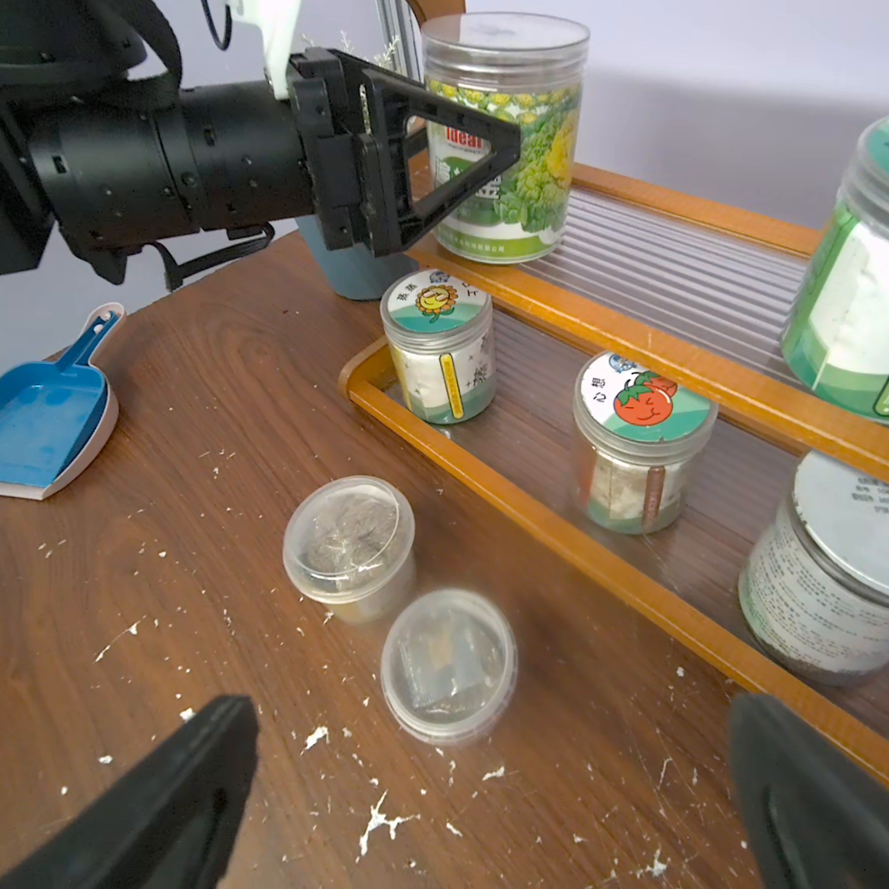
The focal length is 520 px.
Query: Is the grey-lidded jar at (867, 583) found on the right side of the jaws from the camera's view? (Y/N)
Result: Y
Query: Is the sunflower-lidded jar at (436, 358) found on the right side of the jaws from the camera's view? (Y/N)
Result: N
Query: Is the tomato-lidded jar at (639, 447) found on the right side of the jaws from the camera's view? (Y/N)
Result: Y
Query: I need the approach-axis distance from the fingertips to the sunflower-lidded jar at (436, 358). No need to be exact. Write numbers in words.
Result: Three hundred eight millimetres
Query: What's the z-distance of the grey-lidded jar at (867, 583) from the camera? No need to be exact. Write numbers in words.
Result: Two hundred nineteen millimetres
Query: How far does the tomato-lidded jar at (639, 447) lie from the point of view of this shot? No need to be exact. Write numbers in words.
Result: Three hundred millimetres
